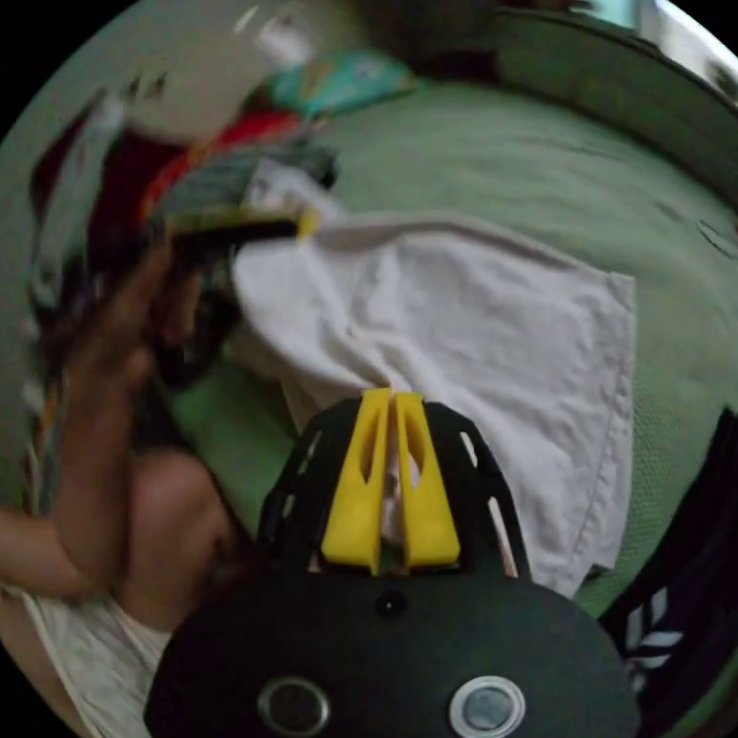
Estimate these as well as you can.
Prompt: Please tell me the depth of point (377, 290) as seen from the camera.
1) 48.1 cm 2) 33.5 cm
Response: 2

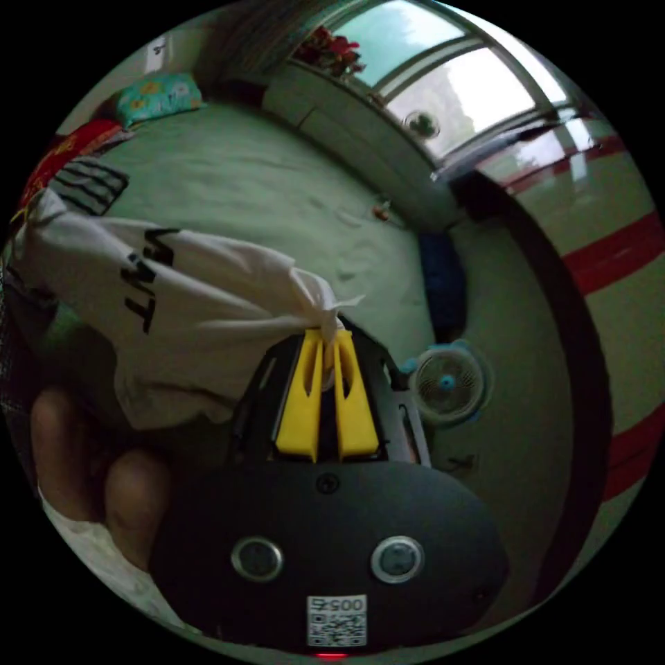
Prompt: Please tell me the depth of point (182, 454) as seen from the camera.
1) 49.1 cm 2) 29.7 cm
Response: 2

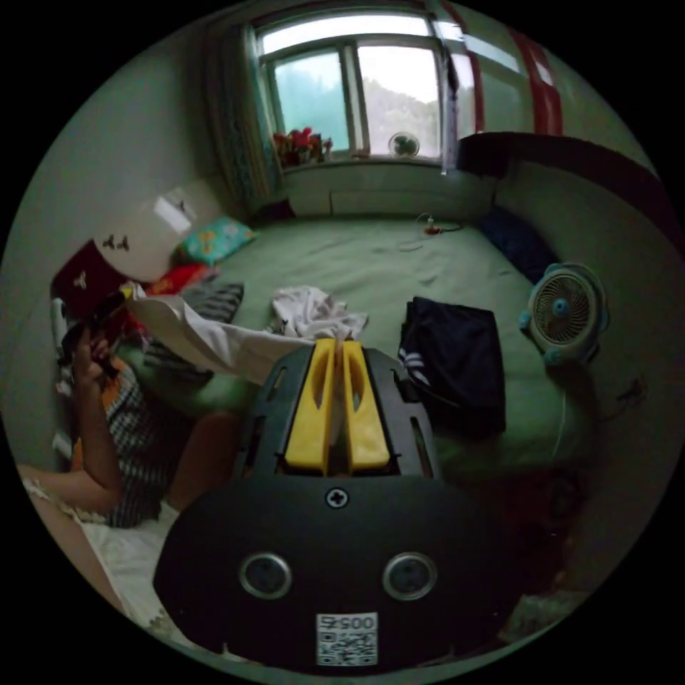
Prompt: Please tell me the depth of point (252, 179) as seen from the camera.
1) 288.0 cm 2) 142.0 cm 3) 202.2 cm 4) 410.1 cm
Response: 2

